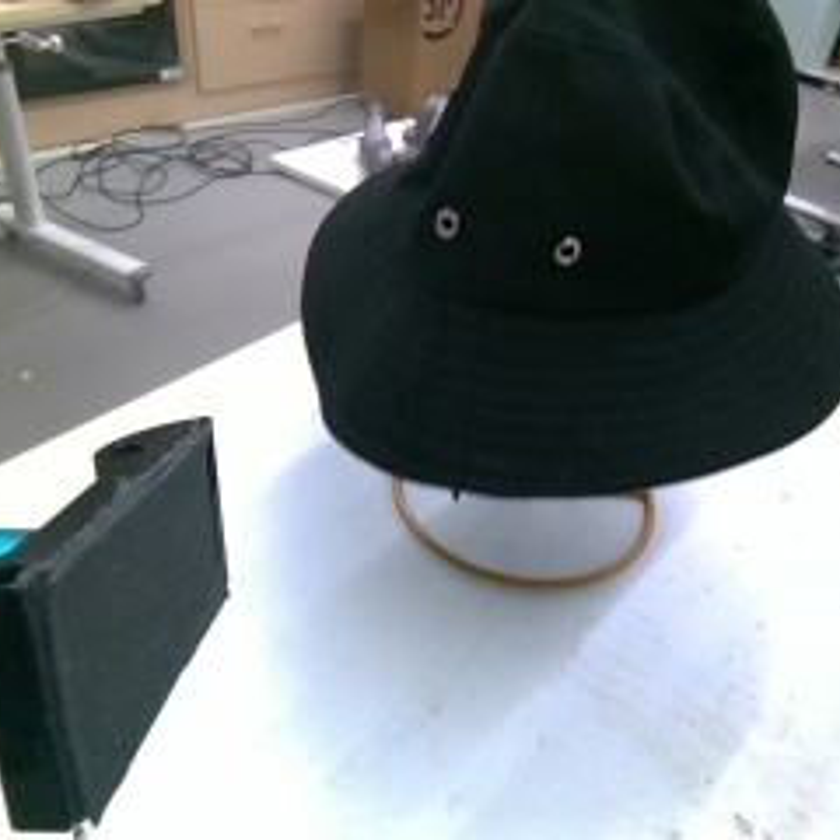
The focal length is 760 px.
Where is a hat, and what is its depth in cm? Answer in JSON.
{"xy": [579, 320], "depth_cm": 27.0}
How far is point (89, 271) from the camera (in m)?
1.746
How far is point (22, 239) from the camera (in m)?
1.831
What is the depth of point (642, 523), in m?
0.452
